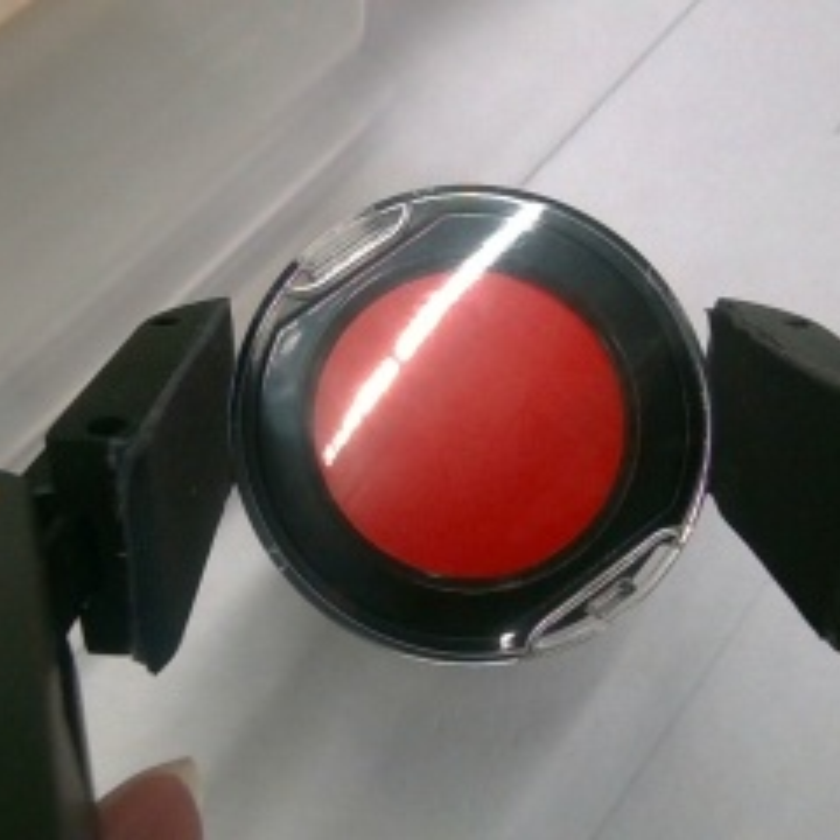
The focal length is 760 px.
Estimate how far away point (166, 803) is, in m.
0.13
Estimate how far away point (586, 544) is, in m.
0.09
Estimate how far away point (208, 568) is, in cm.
14.5
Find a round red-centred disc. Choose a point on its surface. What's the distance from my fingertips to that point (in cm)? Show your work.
Where the fingertips would meet: pixel (453, 387), depth ≈ 10.8 cm
Round red-centred disc: pixel (470, 425), depth ≈ 9.0 cm
Forward = object depth - fingertip depth = 9.0 - 10.8 = -1.8 cm
Right of the fingertips ≈ 0.1 cm
Down from the fingertips ≈ 0.5 cm
Distance = √(forward² + right² + down²) = √((-1.8)² + 0.1² + 0.5²) = 1.9 cm
